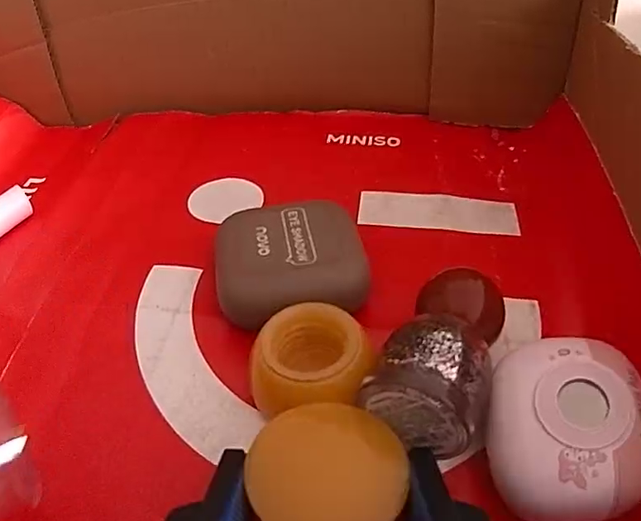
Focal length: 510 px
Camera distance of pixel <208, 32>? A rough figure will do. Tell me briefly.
The distance from the camera to pixel <208, 32> is 24 centimetres.

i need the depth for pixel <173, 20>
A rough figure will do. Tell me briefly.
Relative to the camera, pixel <173, 20> sits at a depth of 23 centimetres.

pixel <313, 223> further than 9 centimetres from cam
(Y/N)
Y

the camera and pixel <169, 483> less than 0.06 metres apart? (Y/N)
N

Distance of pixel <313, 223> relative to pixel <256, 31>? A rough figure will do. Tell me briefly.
Between pixel <256, 31> and pixel <313, 223>, the distance is 12 centimetres.

